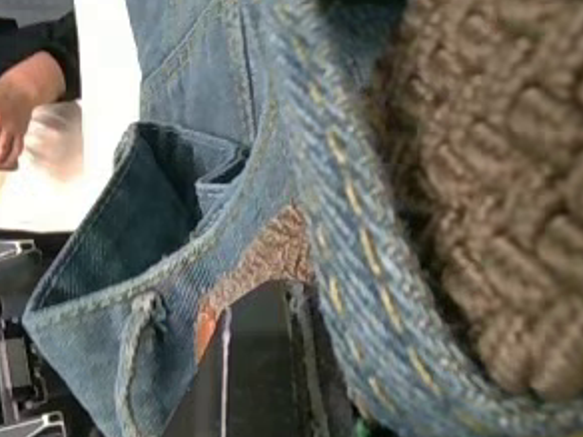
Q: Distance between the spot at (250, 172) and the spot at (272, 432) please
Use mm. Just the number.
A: 78
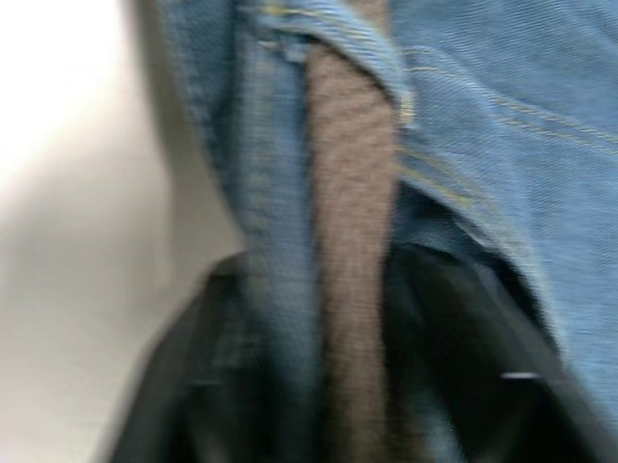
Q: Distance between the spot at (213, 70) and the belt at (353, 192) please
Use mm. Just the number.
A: 41
